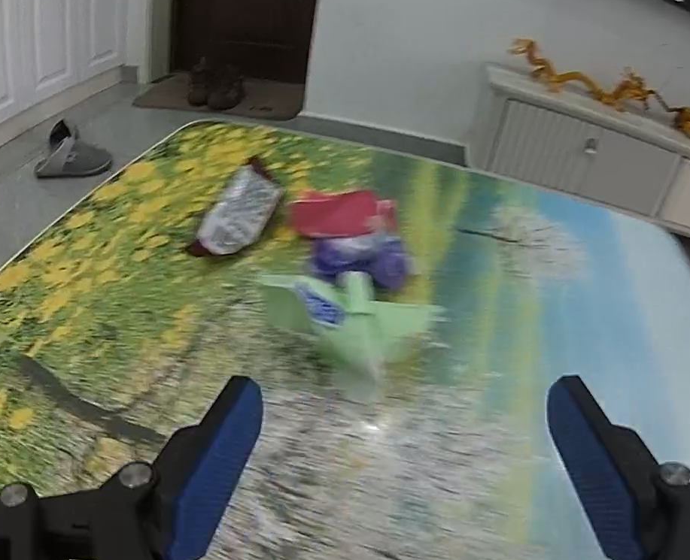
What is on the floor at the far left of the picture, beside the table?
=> It is a grey slipper or slip-on shoe.
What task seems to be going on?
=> A two-fingered gripper seems to be about to pick up the small wrappers or packets on the table.
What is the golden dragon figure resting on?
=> It is resting on top of a light-coloured cabinet.
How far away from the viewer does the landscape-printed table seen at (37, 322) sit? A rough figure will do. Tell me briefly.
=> I'd estimate 25 centimetres.
